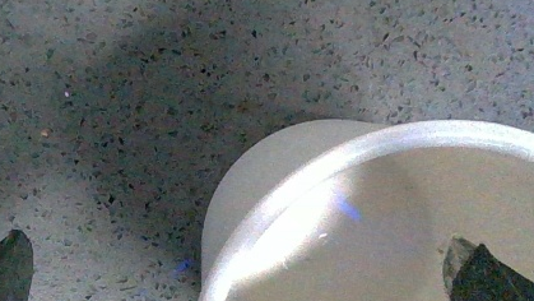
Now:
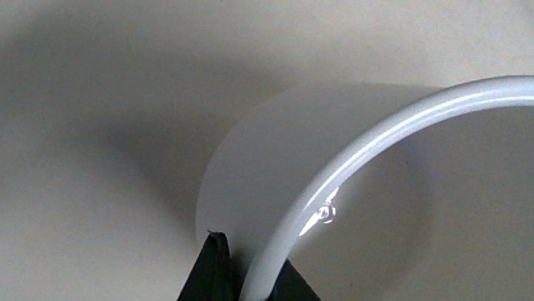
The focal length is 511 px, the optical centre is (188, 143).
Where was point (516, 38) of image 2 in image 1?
out of view
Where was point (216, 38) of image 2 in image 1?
out of view
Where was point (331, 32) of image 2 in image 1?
out of view
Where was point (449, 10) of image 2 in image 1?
out of view
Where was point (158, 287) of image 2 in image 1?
out of view
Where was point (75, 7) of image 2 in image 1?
out of view
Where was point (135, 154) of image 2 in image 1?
out of view
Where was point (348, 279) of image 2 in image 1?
out of view
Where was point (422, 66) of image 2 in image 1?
out of view
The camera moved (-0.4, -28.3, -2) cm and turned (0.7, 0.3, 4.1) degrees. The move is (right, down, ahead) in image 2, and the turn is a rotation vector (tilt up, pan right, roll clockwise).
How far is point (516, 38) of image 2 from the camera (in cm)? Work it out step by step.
In image 1: out of view, so can't triangulate
Depth: about 19.3 cm
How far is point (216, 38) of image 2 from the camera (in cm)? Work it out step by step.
In image 1: out of view, so can't triangulate
Depth: about 19.3 cm
